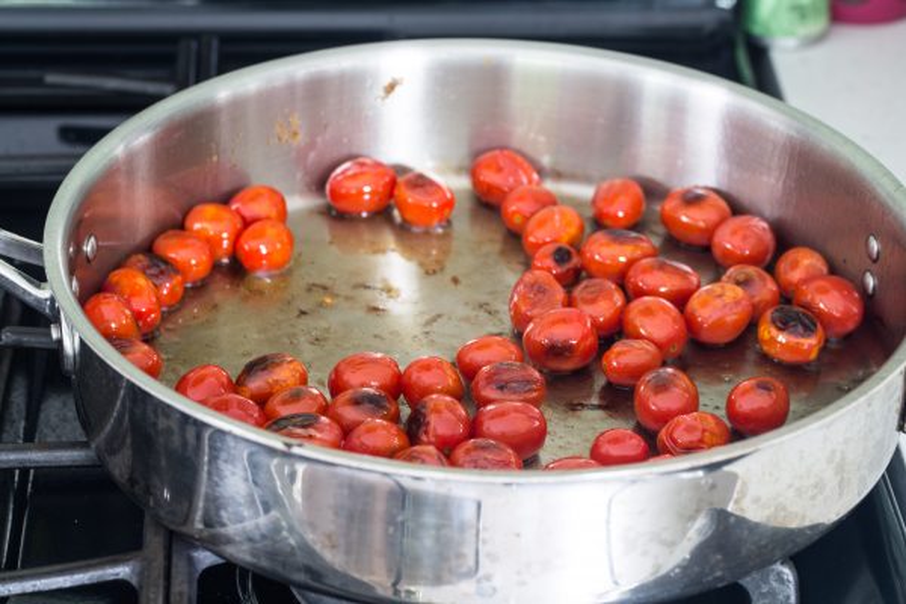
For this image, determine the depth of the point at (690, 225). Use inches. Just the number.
34.3
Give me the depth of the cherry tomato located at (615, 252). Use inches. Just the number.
33.5
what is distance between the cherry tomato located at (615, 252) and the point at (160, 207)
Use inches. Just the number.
6.9
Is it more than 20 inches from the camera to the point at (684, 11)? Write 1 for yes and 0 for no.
1
